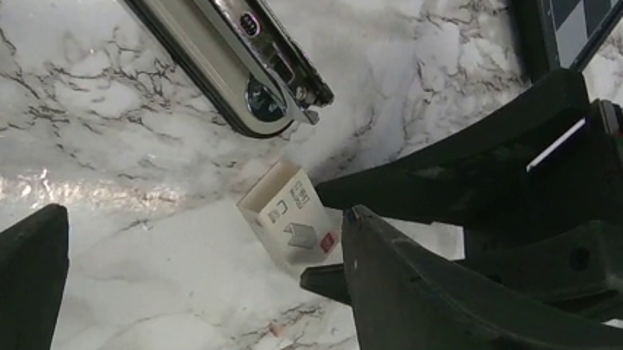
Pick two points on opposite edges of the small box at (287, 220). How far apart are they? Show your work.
Physical size ≈ 3.4 cm
Endpoints: (260, 239), (318, 200)
Size in pixels = √((318 - 260)² + (239 - 200)²) = 70 px
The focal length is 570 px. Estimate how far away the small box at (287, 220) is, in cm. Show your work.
Depth = focal length · physical size / size in pixels = 570 · 3.4 / 70 = 27.7 cm
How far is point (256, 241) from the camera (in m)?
0.274
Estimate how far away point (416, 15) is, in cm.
30.4
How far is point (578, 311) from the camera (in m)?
0.182
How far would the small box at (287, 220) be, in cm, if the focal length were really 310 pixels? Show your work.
Depth = focal length · physical size / size in pixels = 310 · 3.4 / 70 = 15.1 cm
